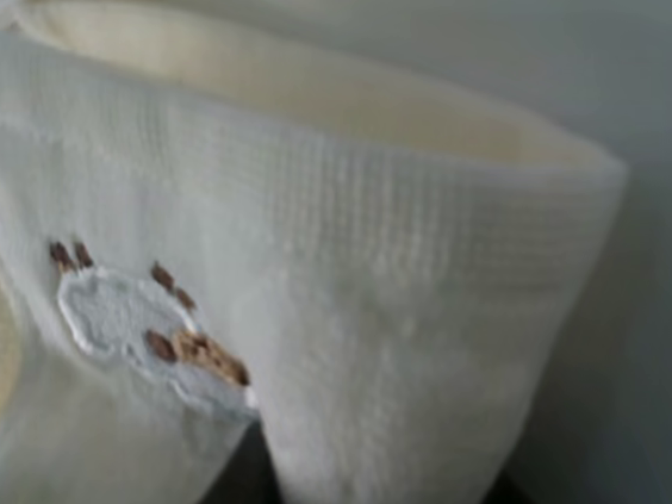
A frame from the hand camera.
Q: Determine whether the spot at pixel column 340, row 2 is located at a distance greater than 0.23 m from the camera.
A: no
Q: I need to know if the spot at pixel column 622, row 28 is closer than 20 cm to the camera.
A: yes
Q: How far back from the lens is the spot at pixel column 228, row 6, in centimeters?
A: ~13.3 cm
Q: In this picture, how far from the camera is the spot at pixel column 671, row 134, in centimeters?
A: ~9.0 cm
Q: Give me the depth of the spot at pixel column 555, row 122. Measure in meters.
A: ~0.099 m
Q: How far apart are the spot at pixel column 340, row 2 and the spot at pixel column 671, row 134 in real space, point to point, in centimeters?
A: ~5.6 cm
